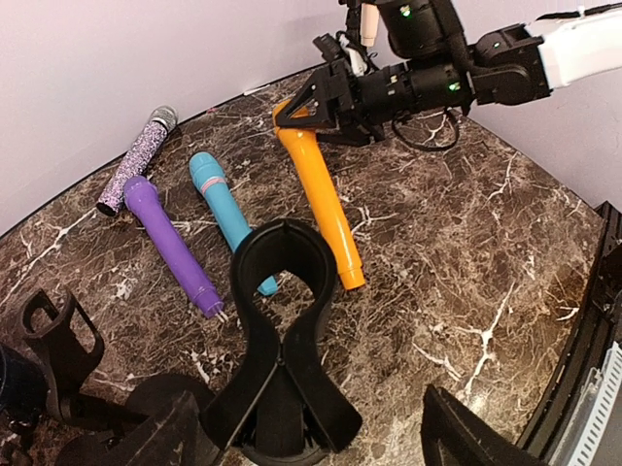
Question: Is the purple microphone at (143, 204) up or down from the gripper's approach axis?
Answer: Down.

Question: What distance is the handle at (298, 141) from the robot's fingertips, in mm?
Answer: Approximately 318mm.

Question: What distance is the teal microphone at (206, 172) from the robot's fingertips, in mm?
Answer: Approximately 392mm.

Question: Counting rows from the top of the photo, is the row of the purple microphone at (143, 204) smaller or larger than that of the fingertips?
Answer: Smaller.

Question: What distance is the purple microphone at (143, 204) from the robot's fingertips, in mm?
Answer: Approximately 385mm.

